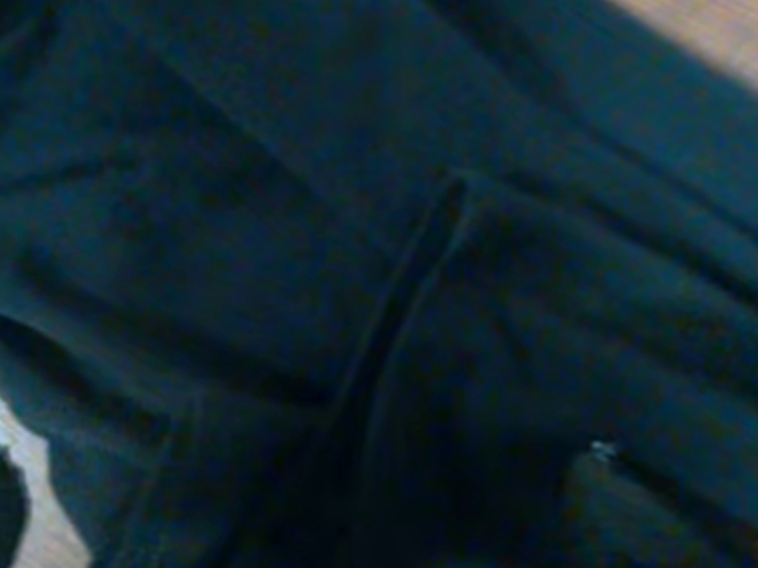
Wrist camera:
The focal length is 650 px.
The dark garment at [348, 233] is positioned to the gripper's right.
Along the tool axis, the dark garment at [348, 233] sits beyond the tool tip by 7 cm.
